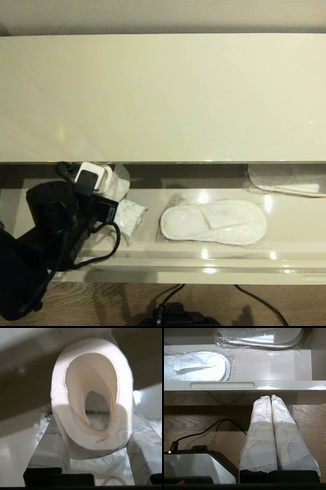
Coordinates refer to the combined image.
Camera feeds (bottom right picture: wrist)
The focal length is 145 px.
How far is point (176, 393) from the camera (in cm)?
30.2
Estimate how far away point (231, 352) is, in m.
0.49
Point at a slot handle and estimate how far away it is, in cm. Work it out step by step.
Position in the image: (222, 385)
Opposite edges: (189, 385), (254, 385)
Apparent size = 254 − 189 = 65 px
True size ≈ 12.5 cm
Distance = focal length × true size ÷ apparent size = 145 × 12.5 ÷ 65 = 27.9 cm
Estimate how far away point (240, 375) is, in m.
0.48
